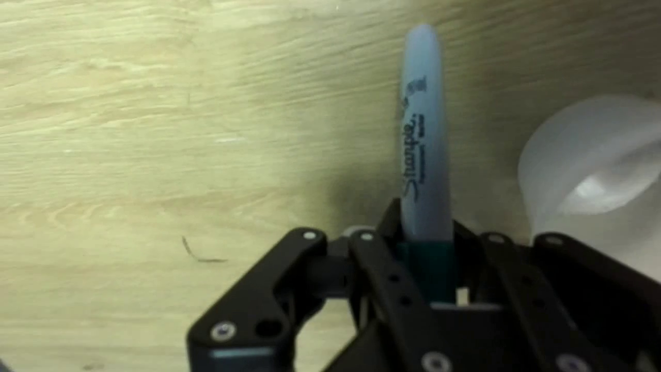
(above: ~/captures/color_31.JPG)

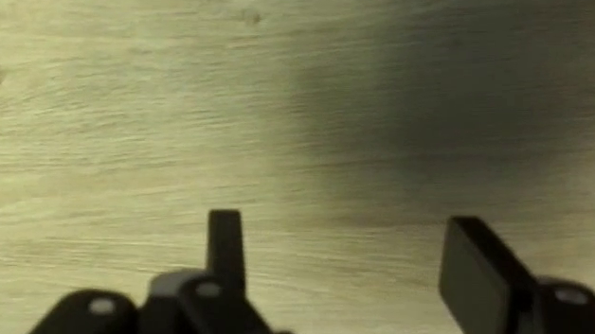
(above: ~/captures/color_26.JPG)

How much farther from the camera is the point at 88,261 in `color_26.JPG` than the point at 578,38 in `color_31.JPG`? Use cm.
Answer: 19.0 cm.
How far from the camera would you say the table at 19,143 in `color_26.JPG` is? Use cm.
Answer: About 33.3 cm.
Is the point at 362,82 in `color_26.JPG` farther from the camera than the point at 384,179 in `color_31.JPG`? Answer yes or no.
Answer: Yes.
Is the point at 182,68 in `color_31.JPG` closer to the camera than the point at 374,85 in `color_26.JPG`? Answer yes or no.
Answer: Yes.
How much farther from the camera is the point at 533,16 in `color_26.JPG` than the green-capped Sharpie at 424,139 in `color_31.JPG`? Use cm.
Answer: 13.5 cm.
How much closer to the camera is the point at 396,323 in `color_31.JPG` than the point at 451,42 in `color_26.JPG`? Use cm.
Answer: 20.4 cm.
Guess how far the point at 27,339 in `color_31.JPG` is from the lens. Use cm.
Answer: About 40.4 cm.
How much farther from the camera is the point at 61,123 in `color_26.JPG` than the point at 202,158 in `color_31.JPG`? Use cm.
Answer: 6.0 cm.
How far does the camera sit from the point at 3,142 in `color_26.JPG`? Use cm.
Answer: About 33.3 cm.
